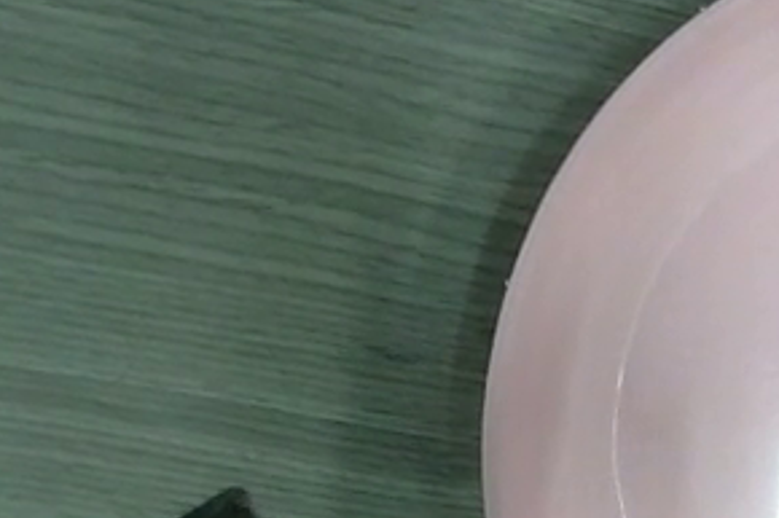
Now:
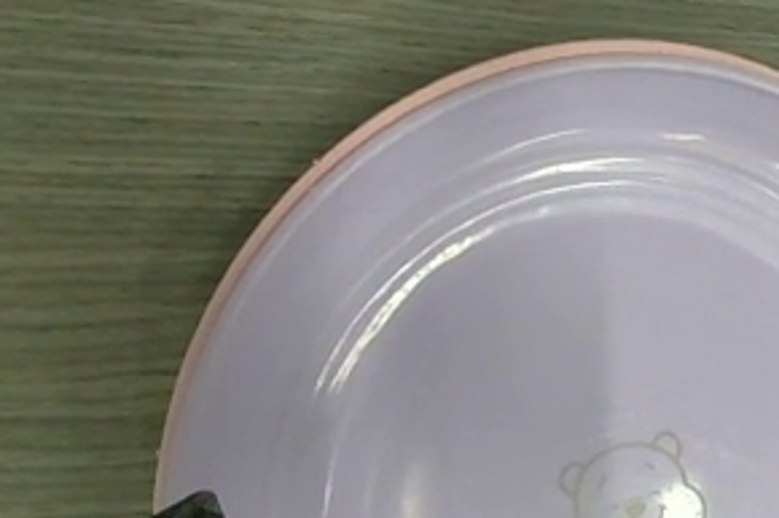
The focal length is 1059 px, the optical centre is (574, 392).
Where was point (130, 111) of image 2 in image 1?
out of view
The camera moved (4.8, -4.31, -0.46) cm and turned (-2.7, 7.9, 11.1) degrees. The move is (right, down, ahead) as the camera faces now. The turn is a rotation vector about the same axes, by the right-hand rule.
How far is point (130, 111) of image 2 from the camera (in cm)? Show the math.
Same point in image 1: out of view, so can't triangulate
Estimated depth ≈ 20.7 cm
